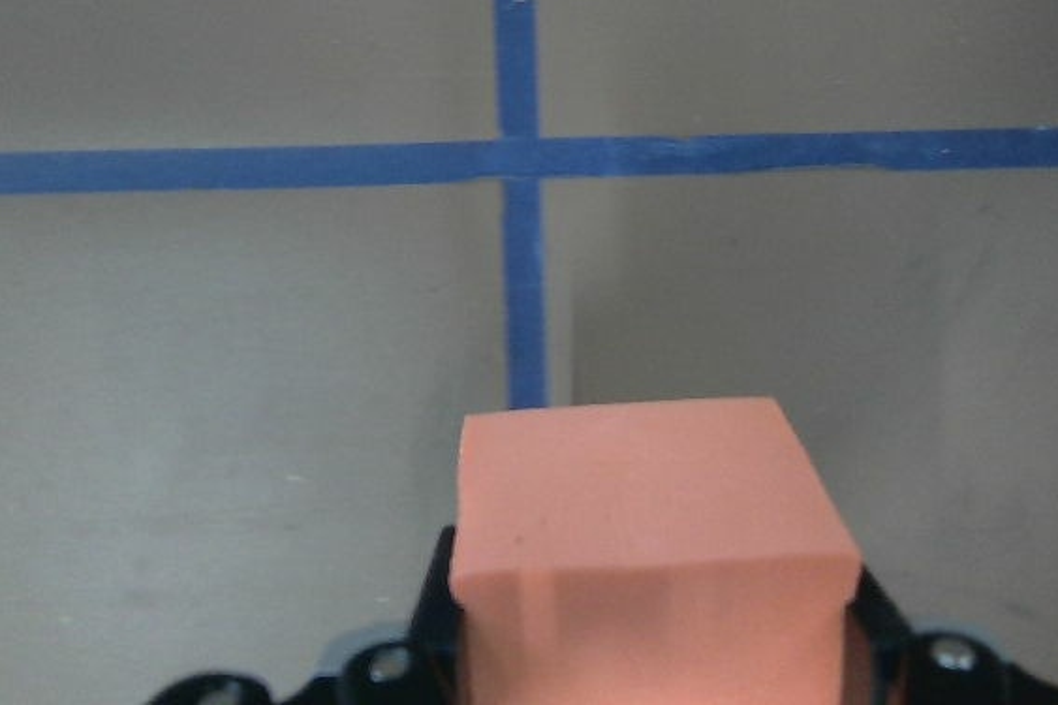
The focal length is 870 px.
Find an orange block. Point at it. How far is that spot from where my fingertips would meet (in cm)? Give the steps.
Where the fingertips would meet: pixel (638, 570), depth ≈ 16.0 cm
Orange block: pixel (654, 553), depth ≈ 13.0 cm
Ahead = object depth - fingertip depth = 13.0 - 16.0 = -3.0 cm
Right of the fingertips ≈ 0.0 cm
Down from the fingertips ≈ -1.4 cm
Straight-line distance = √(ahead² + right² + down²) = √((-3.0)² + 0.0² + (-1.4)²) = 3.3 cm
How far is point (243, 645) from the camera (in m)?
0.227
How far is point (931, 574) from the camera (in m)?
0.230
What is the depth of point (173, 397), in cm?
21.7
